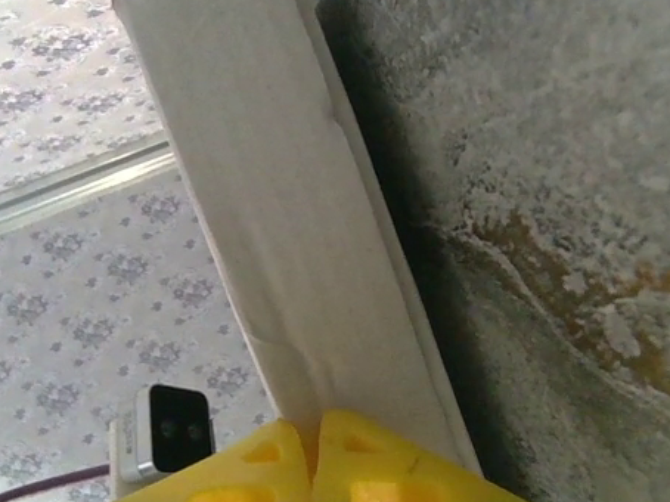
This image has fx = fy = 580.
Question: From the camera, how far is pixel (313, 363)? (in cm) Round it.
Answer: about 9 cm

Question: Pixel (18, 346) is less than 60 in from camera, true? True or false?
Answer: true

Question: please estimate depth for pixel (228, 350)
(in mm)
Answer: about 706 mm

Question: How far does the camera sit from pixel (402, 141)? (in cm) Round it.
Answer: about 10 cm

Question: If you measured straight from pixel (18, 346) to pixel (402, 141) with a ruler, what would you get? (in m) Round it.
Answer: about 0.71 m

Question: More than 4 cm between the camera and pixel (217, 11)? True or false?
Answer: true

